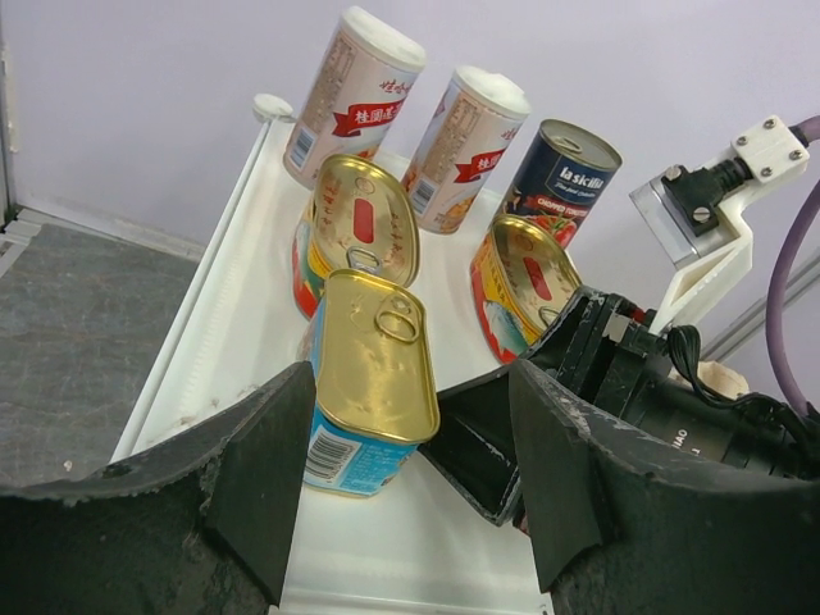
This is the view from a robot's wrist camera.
* **the dark can at <568, 167> sideways distance from gripper (m):** right: 0.122
* **the tin at <525, 278> fingertip range (m):** 0.227
* **TCP to the dark can at <568, 167> along tool axis (m):** 0.251
